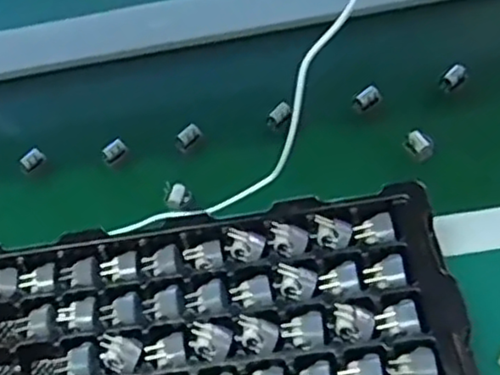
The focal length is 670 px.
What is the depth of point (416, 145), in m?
0.618
